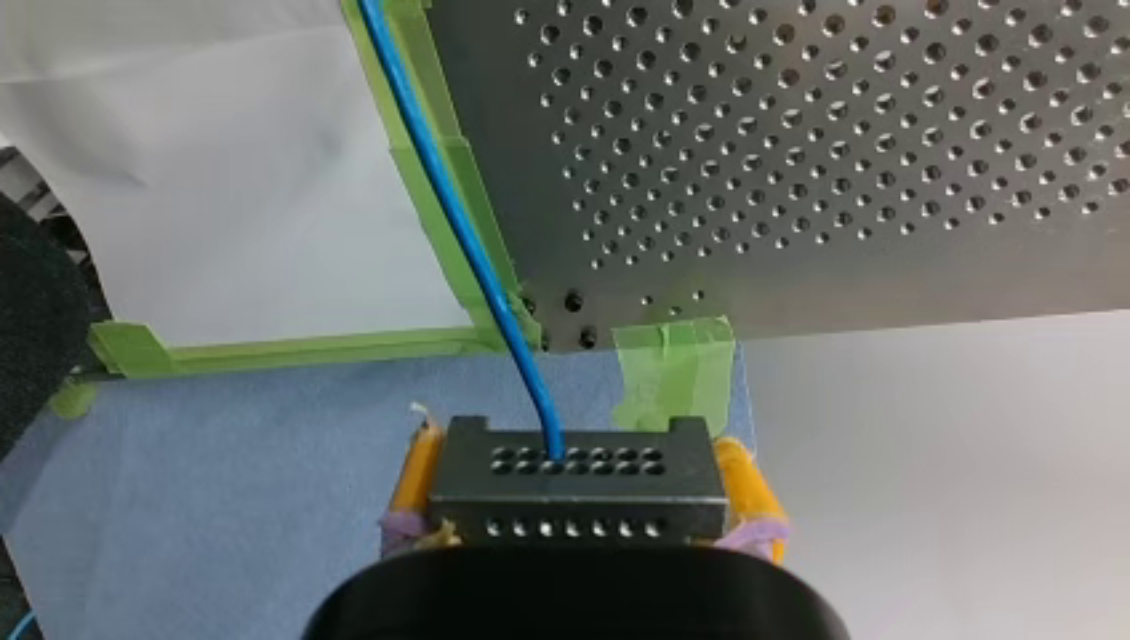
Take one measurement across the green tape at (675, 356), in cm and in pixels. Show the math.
Physical span ~ 6.9 cm
Edge pixels: (624, 377), (731, 377)
Span in pixels = 731 - 624 = 107 px
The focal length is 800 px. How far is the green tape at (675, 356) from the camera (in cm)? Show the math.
Depth = focal length * physical span / span in pixels = 800 * 6.9 / 107 = 51.6 cm
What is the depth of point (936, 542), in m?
0.712
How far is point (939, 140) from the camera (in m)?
0.369
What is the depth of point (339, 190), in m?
0.447
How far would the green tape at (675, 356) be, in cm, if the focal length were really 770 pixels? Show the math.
Depth = focal length * physical span / span in pixels = 770 * 6.9 / 107 = 49.7 cm
